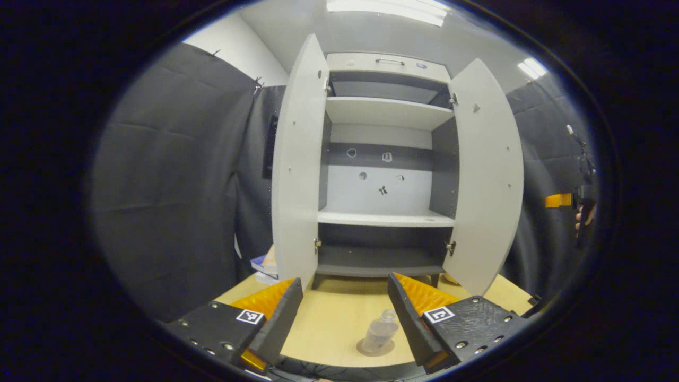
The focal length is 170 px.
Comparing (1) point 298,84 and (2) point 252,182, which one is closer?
(1) point 298,84

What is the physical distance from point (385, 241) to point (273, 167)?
722 millimetres

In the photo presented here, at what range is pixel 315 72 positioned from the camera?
1.197 feet

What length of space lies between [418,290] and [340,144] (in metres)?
0.785

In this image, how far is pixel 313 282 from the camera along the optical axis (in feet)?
1.965

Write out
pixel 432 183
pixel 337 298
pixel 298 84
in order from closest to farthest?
pixel 298 84
pixel 337 298
pixel 432 183

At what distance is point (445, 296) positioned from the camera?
0.279ft

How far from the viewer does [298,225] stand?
397 millimetres

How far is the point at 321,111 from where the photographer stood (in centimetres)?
48.5

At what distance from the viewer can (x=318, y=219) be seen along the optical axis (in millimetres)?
562

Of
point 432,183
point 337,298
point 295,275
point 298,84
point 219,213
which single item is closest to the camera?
point 298,84

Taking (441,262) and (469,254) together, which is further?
(441,262)

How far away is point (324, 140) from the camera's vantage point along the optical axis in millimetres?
671

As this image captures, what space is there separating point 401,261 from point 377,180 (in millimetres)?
442

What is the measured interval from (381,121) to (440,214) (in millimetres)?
548

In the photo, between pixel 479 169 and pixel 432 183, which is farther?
pixel 432 183

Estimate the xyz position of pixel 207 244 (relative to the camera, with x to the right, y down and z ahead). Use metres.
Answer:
(-0.794, 0.350, 0.751)

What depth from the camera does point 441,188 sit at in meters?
0.654

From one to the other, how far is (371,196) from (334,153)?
29.4 cm

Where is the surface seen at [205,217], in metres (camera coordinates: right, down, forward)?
(-0.789, 0.157, 0.759)

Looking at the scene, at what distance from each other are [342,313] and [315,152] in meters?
0.622

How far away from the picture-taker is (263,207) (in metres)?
1.020

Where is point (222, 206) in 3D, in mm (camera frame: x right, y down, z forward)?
(-746, 90, 896)
